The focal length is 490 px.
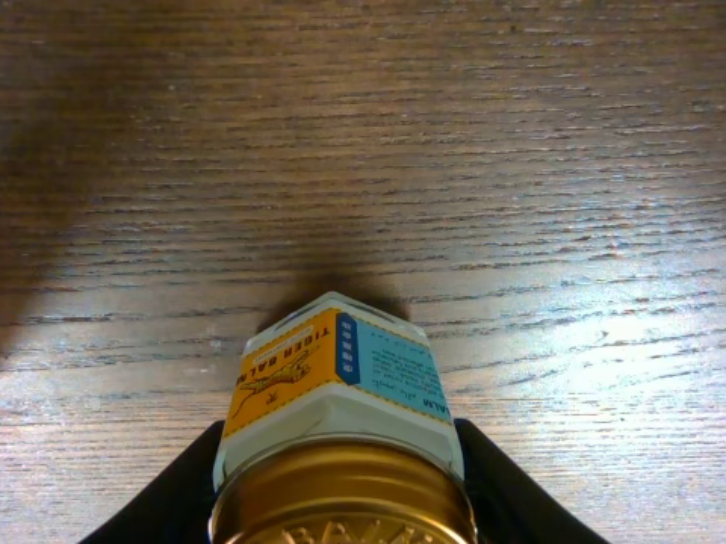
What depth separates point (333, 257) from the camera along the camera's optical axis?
0.101 meters

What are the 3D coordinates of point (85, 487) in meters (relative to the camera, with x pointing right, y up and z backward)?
(-0.072, -0.056, -0.124)

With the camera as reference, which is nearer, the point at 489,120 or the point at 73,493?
the point at 489,120

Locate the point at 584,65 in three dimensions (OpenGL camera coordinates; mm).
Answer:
(40, 37, -89)

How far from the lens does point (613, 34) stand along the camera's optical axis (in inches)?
3.44

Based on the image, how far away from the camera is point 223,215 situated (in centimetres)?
9.5

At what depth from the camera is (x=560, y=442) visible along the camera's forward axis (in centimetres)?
13.0

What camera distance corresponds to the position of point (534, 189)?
98 mm

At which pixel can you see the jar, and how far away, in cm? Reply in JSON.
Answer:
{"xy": [345, 416], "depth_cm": 6.8}

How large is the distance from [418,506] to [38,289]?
0.284 ft

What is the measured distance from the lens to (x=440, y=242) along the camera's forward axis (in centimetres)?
10.2

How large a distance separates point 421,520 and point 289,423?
0.021m

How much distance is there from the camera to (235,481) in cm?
6.4

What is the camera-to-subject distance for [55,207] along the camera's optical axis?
0.301ft

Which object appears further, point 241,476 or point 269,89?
point 269,89

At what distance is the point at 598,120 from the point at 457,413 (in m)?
0.073

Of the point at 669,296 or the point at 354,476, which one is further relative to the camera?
the point at 669,296

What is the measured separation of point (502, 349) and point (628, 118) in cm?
5.5
